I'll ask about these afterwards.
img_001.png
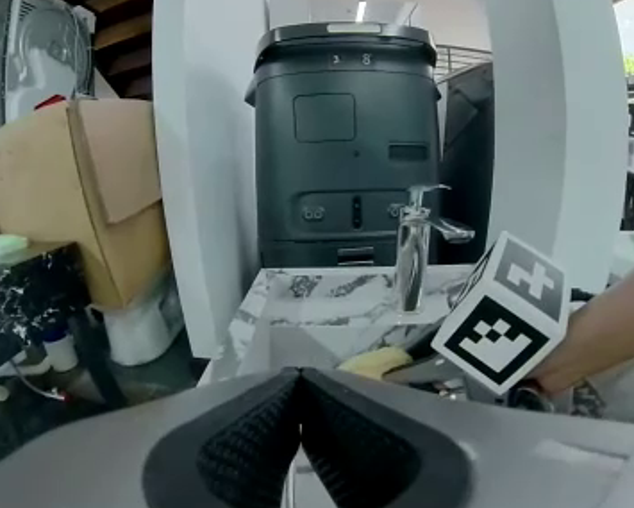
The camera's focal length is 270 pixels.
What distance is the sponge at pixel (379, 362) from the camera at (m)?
0.287m.
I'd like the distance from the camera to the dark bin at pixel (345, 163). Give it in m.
0.691m.
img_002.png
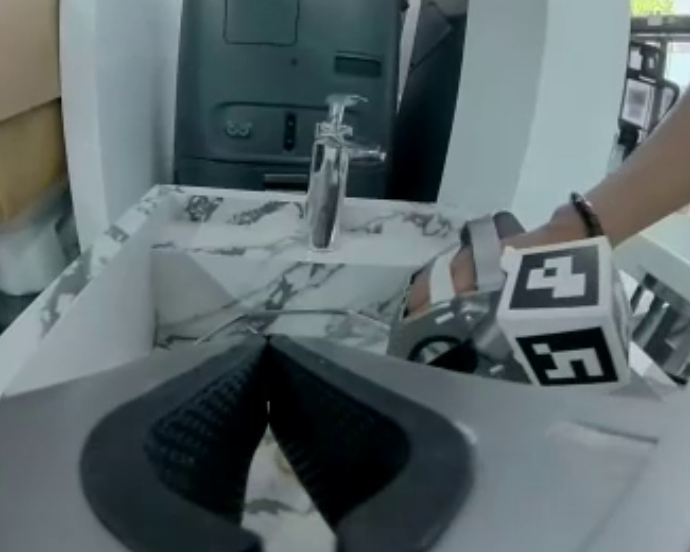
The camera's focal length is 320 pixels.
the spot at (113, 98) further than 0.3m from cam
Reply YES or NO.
YES.
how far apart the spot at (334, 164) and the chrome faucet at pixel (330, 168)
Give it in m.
0.007m.
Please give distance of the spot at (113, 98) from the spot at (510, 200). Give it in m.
0.837m.
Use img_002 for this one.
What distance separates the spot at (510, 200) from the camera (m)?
0.501m.
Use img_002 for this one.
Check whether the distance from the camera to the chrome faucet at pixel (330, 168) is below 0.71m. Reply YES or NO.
YES.
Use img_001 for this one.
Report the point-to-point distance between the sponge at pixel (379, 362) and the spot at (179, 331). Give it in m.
1.093m.
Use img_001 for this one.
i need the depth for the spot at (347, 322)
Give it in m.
0.362m.
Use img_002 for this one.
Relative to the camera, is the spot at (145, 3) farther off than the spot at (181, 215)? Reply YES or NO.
YES.
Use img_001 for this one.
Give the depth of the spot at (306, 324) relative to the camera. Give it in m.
0.360m.
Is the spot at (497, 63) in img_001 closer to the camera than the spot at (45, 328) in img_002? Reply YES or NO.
NO.
